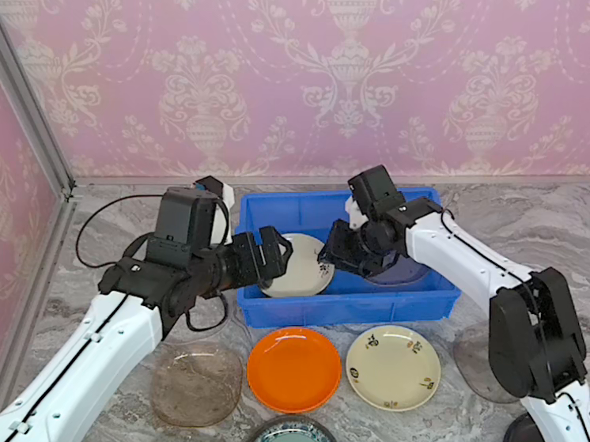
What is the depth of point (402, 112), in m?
1.138
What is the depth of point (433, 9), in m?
0.974
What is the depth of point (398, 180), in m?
1.260
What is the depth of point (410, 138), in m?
1.191
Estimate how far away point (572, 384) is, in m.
0.656
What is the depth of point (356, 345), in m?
0.978
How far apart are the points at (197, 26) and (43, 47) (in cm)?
28.0
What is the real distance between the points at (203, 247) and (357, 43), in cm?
54.2
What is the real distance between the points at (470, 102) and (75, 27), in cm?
72.5
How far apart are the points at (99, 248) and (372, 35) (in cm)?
64.5
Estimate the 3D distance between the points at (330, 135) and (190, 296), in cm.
64.2
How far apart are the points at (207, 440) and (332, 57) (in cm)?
67.4
